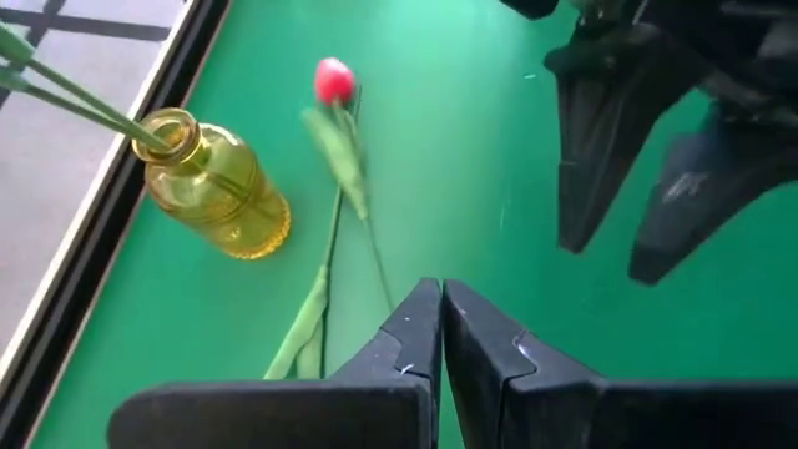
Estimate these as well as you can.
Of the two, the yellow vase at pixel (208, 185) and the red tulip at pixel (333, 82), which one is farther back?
The red tulip
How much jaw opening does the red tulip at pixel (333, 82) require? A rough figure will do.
About 4 cm
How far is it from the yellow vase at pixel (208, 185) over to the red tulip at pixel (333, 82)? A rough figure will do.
About 17 cm
